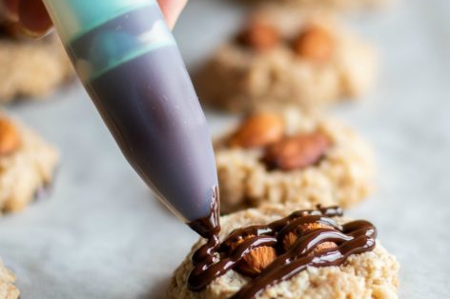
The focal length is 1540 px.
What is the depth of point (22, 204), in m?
0.474
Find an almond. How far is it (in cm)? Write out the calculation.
Location: (296, 151)
Opposite edges: (264, 161), (330, 141)
Apparent span = sqrt((330 - 264)**2 + (161 - 141)**2) = 69 px
True span ~ 2.1 cm
Depth = focal length * true span / apparent span = 1540 * 2.1 / 69 = 46.9 cm
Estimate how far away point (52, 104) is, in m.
0.556
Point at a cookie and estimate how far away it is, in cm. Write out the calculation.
Location: (285, 283)
Opposite edges: (169, 296), (398, 271)
Apparent span = sqrt((398 - 169)**2 + (296 - 271)**2) = 230 px
True span ~ 5.8 cm
Depth = focal length * true span / apparent span = 1540 * 5.8 / 230 = 38.8 cm
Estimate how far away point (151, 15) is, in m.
0.365
